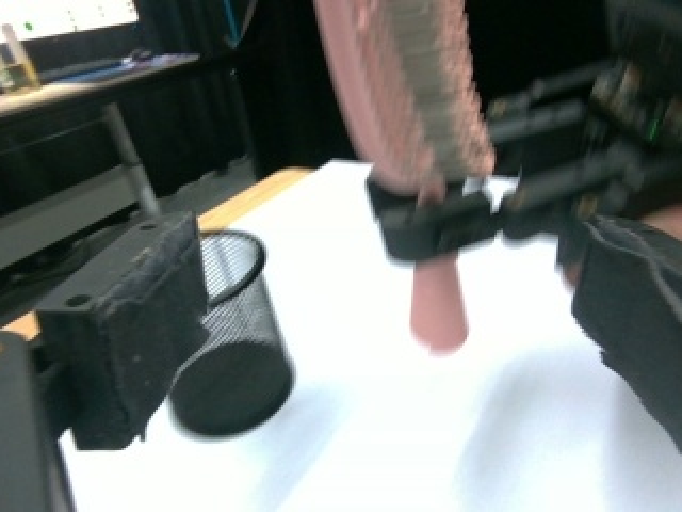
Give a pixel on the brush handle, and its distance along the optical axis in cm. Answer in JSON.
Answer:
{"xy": [435, 310], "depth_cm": 20.9}

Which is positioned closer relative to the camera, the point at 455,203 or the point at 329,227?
the point at 455,203

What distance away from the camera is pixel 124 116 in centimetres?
189.5

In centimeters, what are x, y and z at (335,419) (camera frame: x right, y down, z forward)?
(-0.3, 9.9, 28.1)

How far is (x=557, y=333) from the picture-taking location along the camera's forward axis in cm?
31.5

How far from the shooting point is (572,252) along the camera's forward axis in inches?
6.14

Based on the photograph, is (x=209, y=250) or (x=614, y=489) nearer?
(x=614, y=489)

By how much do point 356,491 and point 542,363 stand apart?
144mm

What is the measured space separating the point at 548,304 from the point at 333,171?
14.86 inches

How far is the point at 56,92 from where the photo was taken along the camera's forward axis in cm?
109.8

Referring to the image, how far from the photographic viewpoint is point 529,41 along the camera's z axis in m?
0.887

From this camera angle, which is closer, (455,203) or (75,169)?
(455,203)

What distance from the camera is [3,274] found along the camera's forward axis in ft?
5.676

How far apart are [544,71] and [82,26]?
5.624 ft

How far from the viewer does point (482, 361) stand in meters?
0.304

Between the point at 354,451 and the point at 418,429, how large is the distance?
3.9cm

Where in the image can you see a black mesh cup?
[226, 342]

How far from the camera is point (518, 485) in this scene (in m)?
0.229

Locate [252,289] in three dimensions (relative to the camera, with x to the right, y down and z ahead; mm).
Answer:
(-47, 18, 250)
